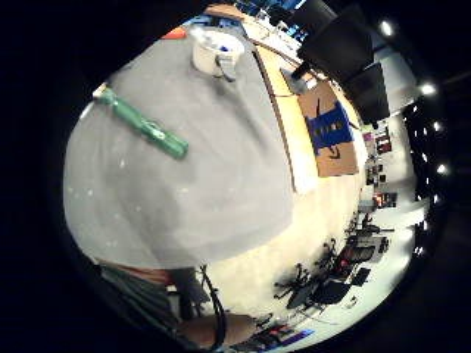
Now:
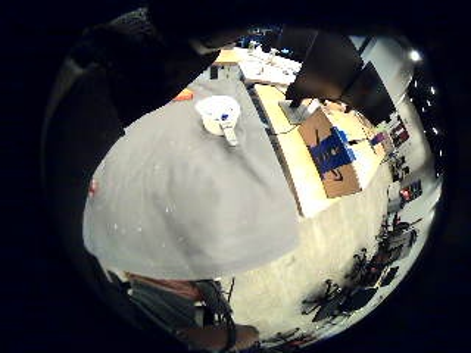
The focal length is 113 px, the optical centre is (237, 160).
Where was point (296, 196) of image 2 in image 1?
[291, 166]
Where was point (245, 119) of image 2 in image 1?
[244, 68]
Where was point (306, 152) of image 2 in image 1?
[303, 123]
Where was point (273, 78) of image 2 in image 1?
[277, 47]
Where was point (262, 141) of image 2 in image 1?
[262, 94]
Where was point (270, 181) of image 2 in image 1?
[266, 141]
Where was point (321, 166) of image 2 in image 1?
[317, 141]
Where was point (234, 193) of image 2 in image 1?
[221, 147]
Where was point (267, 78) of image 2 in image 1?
[271, 45]
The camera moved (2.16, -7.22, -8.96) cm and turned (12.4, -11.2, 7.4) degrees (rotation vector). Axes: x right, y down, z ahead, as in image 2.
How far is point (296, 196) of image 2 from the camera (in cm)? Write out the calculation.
Same point in image 1: (291, 166)
Lens distortion: too large to triangulate
Depth ≈ 41.3 cm
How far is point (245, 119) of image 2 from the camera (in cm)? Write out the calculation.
Same point in image 1: (244, 68)
Lens distortion: too large to triangulate
Depth ≈ 46.4 cm
